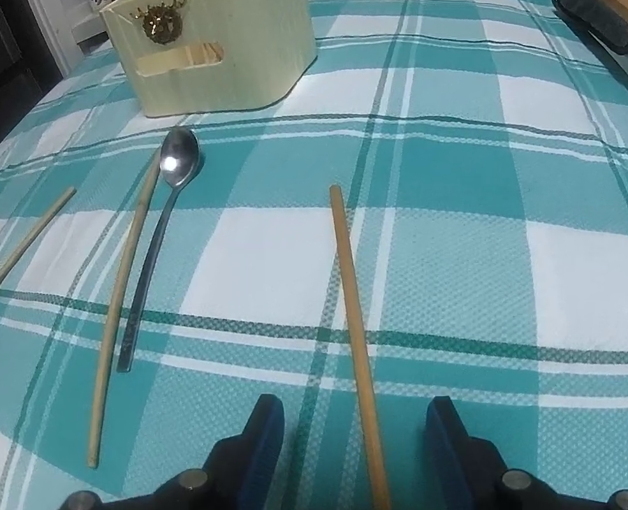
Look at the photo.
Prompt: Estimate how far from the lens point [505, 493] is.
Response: Roughly 6.5 cm from the viewpoint.

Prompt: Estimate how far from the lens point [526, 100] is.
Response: Roughly 26.4 cm from the viewpoint.

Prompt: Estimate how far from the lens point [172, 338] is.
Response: Roughly 18.6 cm from the viewpoint.

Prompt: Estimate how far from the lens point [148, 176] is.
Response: Roughly 27.1 cm from the viewpoint.

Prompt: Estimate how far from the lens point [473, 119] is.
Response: Roughly 25.5 cm from the viewpoint.

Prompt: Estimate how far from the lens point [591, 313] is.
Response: Roughly 15.1 cm from the viewpoint.

